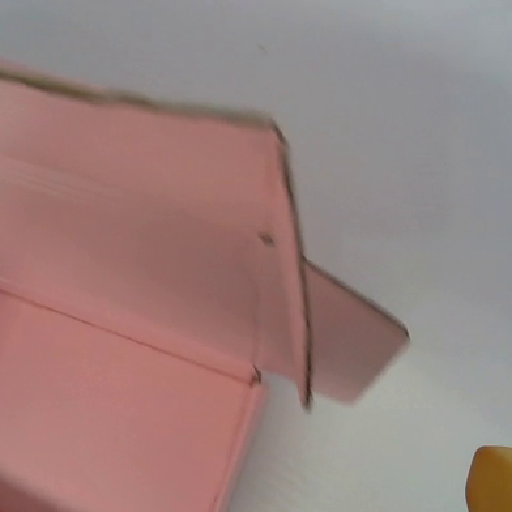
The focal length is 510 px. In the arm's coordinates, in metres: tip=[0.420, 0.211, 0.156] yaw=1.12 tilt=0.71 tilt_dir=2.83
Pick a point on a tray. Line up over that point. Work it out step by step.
Tray: pixel (84, 452)
Going straight down, the gripper lands at: (259, 436)
Offset right in the image ~ -0.080 m
Offset up in the image ~ -0.007 m
Image right, in the arm's axes = (cos(yaw), sin(yaw)) = (cos(1.12), sin(1.12)) = (0.436, 0.900)
Image up, in the arm's axes = (-sin(yaw), cos(yaw)) = (-0.900, 0.436)
Move = offset right * image right + offset up * image up = -0.080 * (0.436, 0.900) + (-0.007) * (-0.900, 0.436) = (-0.029, -0.075) m
Goal = tip + move = (0.420, 0.211) + (-0.029, -0.075) = (0.391, 0.136) m
Distance to move = sqrt((-0.029)**2 + (-0.075)**2) = 0.080 m
Lined up to begin with (within 0.02 m)? 0.080 >= 0.02, so no
